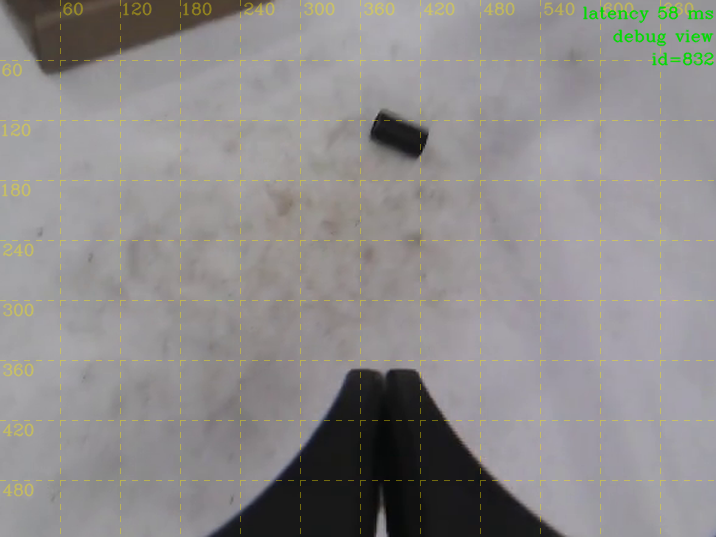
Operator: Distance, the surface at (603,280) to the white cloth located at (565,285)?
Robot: 3.1 cm
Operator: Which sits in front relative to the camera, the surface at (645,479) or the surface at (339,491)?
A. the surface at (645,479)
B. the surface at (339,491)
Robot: B. the surface at (339,491)
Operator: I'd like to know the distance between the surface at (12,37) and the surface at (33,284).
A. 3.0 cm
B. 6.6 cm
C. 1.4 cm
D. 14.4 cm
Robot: D. 14.4 cm
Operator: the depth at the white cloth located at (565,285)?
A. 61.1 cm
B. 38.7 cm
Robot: B. 38.7 cm
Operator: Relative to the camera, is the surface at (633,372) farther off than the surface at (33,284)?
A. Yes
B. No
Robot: A. Yes
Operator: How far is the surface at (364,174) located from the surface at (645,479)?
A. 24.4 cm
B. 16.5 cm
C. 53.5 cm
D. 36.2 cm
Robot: A. 24.4 cm
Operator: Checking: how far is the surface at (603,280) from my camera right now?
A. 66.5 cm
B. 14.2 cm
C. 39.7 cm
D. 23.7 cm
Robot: C. 39.7 cm
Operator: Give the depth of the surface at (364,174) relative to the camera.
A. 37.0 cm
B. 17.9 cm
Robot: A. 37.0 cm
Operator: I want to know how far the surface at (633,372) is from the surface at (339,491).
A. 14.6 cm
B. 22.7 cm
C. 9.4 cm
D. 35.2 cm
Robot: D. 35.2 cm
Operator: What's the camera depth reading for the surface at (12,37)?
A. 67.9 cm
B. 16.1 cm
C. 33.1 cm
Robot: C. 33.1 cm
